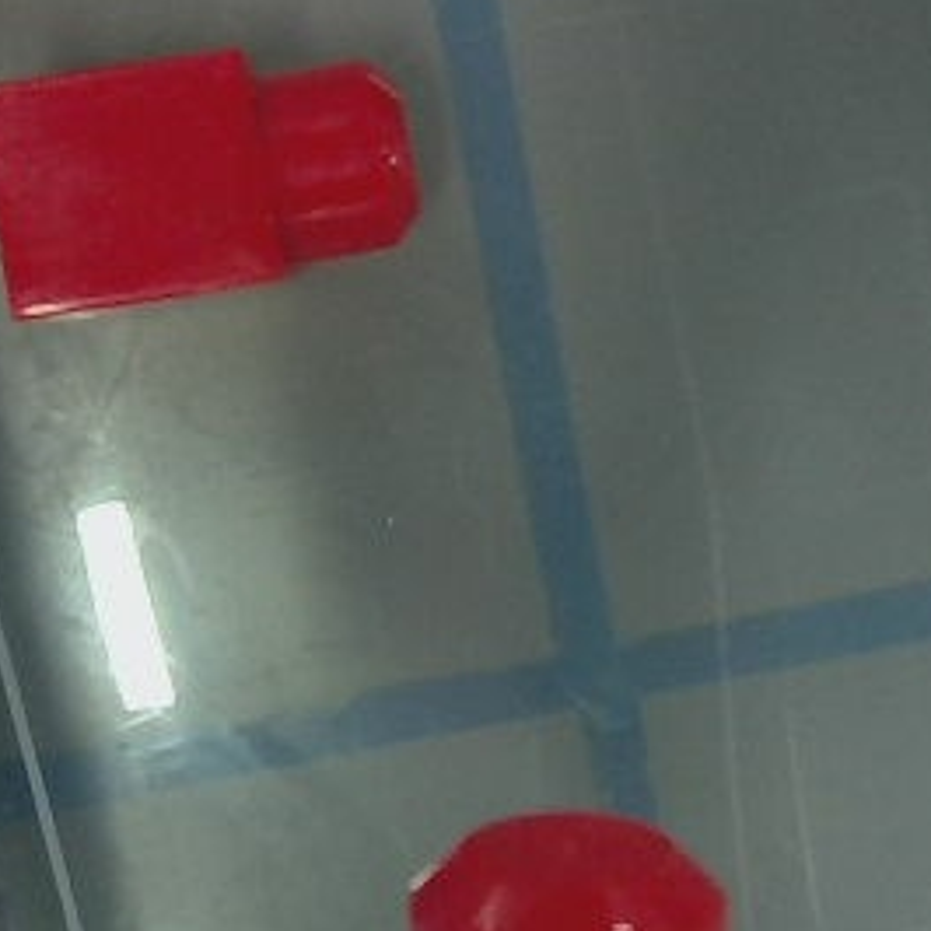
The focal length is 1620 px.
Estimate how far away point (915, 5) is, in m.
0.254
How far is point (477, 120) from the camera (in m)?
0.253
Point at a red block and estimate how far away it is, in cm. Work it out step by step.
Location: (187, 173)
Edges: (180, 57), (215, 289)
Apparent size = sqrt((215 - 180)^2 + (289 - 57)^2) = 235 px
Real size: about 3.1 cm
Distance from the camera = focal length * real size / apparent size = 1620 * 3.1 / 235 = 21.4 cm
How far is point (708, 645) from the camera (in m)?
0.269
